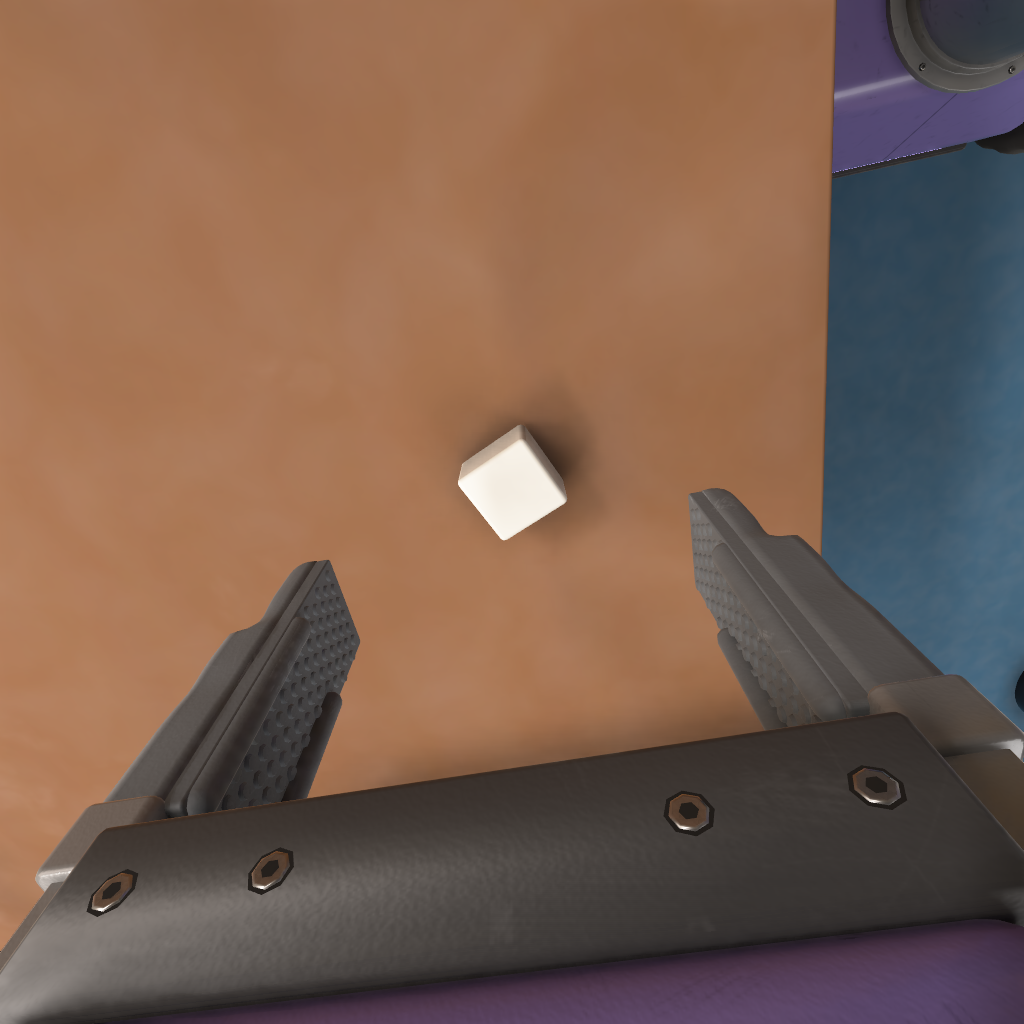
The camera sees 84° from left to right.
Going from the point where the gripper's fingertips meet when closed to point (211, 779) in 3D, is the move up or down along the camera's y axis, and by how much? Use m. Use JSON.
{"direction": "down", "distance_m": 0.025}

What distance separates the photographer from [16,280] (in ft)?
0.642

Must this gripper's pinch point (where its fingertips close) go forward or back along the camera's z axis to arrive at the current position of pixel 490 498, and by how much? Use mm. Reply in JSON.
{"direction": "forward", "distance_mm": 54}

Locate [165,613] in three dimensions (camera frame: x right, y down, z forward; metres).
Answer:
(-0.155, 0.046, 0.252)

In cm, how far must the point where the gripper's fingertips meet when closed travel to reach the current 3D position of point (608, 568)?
10.0

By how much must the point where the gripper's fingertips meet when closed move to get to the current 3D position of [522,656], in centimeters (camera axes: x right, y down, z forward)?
(0.4, 5.1, 11.0)

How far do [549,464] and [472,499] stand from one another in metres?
0.033

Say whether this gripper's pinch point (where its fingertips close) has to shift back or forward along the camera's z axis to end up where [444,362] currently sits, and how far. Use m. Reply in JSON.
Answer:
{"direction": "forward", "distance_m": 0.055}

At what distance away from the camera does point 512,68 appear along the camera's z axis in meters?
0.172

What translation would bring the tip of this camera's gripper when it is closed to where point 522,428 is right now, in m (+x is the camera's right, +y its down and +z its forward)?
(0.003, -0.047, 0.058)

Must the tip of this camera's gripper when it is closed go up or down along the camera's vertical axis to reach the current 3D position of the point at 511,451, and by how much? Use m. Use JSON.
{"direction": "up", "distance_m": 0.038}

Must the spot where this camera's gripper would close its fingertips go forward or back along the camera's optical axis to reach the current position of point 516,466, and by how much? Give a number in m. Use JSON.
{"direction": "forward", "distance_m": 0.048}

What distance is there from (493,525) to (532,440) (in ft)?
0.115

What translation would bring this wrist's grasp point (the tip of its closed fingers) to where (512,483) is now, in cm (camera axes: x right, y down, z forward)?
(0.0, -2.6, 5.1)

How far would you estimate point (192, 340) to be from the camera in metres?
0.204

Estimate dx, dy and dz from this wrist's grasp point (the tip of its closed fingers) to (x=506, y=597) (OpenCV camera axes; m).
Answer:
(-0.003, 0.022, 0.097)

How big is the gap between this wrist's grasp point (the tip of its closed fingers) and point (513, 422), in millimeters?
82

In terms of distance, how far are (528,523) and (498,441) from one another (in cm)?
3.3

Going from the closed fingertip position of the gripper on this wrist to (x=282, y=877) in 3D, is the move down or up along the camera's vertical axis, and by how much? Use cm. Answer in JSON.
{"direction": "down", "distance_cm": 2.1}

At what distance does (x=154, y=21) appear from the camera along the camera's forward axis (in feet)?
0.547
